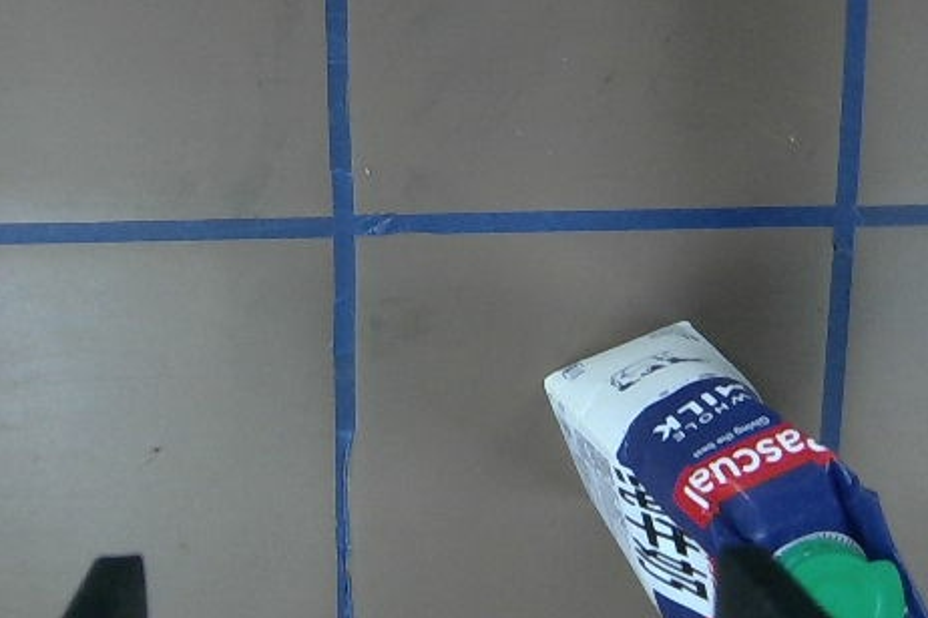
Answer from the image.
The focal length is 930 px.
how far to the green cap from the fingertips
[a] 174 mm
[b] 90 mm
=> a
